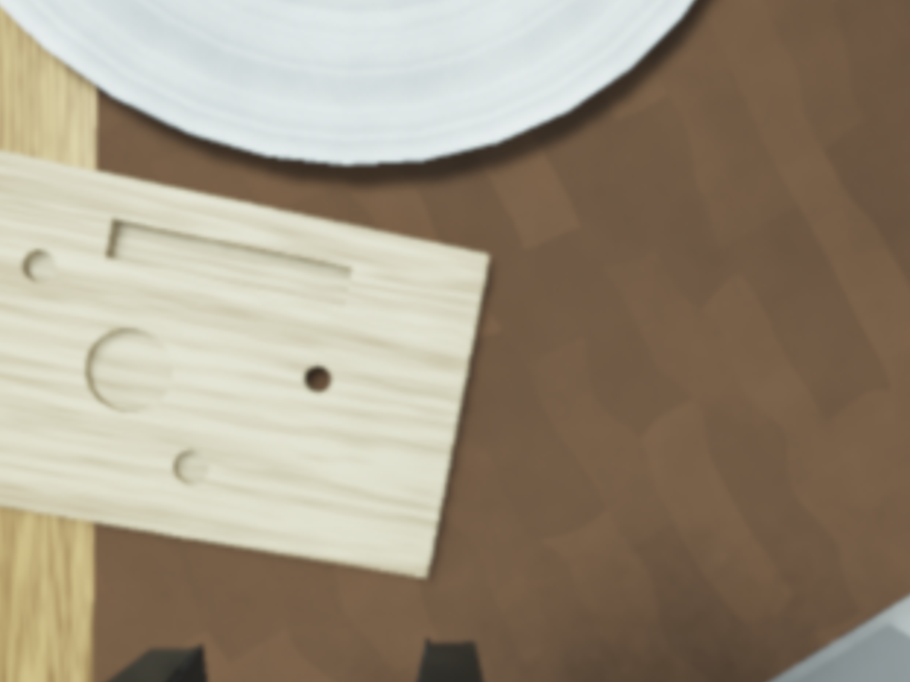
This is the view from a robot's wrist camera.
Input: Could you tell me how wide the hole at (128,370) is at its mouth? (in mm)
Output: about 26 mm
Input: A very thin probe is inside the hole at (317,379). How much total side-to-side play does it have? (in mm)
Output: about 9 mm
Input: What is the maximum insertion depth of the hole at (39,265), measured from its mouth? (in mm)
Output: about 6 mm
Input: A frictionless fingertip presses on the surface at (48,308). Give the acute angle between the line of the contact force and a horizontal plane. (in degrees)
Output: about 90°
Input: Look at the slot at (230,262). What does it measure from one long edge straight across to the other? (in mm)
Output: about 12 mm
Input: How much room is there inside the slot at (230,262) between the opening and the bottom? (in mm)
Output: about 8 mm
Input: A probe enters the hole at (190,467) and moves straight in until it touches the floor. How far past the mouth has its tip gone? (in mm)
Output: about 6 mm
